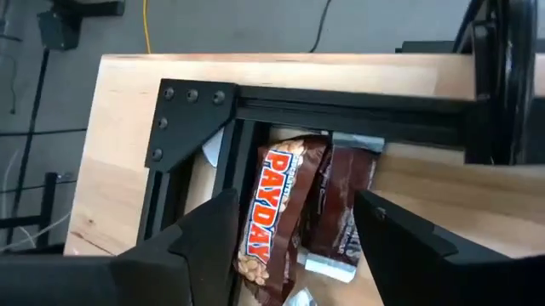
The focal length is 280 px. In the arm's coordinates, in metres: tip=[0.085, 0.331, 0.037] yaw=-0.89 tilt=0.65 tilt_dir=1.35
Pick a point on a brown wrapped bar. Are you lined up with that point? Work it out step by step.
Brown wrapped bar: pixel (342, 208)
Where the gripper would land if lowered straight down: (322, 201)
Gap right in the picture ≈ 0.009 m
Gap up in the picture ≈ -0.003 m
Picture right, in the arm's axes = (cos(yaw), sin(yaw)) = (cos(-0.89), sin(-0.89)) = (0.629, -0.777)
Picture up, in the arm's axes = (-sin(yaw), cos(yaw)) = (0.777, 0.629)
Move = gap right · picture right + gap up · picture up = 0.009 · (0.629, -0.777) + (-0.003) · (0.777, 0.629) = (0.003, -0.009) m
Target = tip + move = (0.085, 0.331) + (0.003, -0.009) = (0.088, 0.322) m
Length of the move = √(0.003² + (-0.009)²) = 0.009 m
Lined up (within 0.02 m)? 0.009 < 0.02, so yes
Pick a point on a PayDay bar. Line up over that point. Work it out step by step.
PayDay bar: pixel (271, 213)
Where the gripper would land if lowered straight down: (322, 201)
Gap right in the picture ≈ -0.024 m
Gap up in the picture ≈ -0.006 m
Picture right, in the arm's axes = (cos(yaw), sin(yaw)) = (cos(-0.89), sin(-0.89)) = (0.629, -0.777)
Picture up, in the arm's axes = (-sin(yaw), cos(yaw)) = (0.777, 0.629)
Move = gap right · picture right + gap up · picture up = -0.024 · (0.629, -0.777) + (-0.006) · (0.777, 0.629) = (-0.020, 0.015) m
Target = tip + move = (0.085, 0.331) + (-0.020, 0.015) = (0.065, 0.346) m
Length of the move = √((-0.020)² + 0.015²) = 0.025 m
Lined up before the move (within 0.02 m)? 0.025 ≥ 0.02, so no
